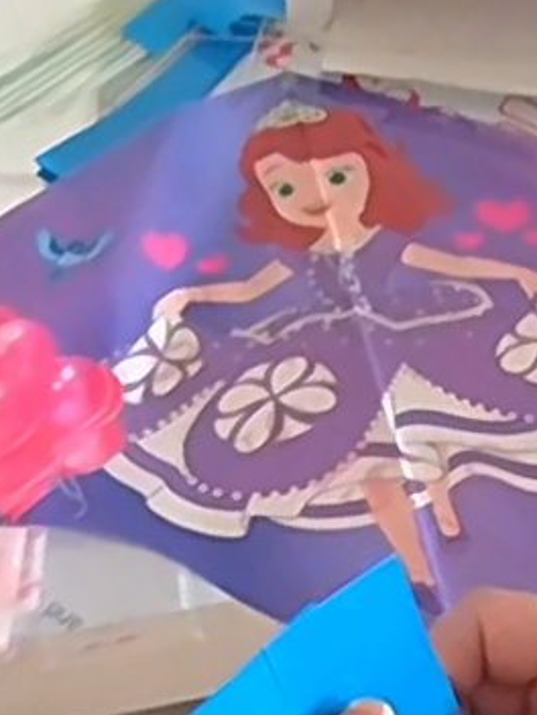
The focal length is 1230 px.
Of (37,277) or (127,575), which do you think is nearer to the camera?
(127,575)

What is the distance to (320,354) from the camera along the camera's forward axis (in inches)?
33.35

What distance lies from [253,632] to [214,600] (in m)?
0.030

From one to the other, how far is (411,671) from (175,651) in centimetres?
44.9

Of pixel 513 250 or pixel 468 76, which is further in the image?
pixel 468 76

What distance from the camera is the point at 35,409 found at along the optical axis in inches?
31.59

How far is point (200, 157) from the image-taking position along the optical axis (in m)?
0.941

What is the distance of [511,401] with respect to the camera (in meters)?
0.816

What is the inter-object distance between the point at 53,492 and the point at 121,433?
0.202ft

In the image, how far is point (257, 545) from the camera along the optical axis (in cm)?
76.7

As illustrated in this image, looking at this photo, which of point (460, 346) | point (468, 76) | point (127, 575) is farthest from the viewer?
point (468, 76)

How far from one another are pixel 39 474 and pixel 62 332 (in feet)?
0.361

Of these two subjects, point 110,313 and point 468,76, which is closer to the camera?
point 110,313

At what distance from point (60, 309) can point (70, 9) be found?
0.303 metres

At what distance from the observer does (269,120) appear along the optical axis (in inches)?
38.73

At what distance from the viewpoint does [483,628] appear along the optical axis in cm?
31.4

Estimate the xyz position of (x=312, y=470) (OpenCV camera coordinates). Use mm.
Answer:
(28, 73, 792)

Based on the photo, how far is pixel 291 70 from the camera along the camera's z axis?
1039mm

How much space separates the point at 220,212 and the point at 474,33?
0.981 ft

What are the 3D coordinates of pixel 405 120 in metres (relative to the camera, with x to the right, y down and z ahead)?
(0.108, -0.186, 0.960)

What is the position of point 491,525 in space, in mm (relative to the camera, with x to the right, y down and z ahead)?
(140, 106, 763)

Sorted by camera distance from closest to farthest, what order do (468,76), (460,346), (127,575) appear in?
(127,575), (460,346), (468,76)

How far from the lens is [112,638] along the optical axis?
72.2 cm
